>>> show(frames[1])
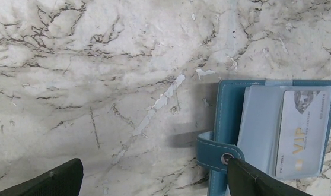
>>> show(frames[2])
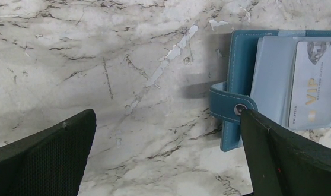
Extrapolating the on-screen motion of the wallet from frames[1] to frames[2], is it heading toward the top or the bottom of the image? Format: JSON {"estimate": "the top"}
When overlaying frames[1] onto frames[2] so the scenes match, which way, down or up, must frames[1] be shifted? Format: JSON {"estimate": "up"}
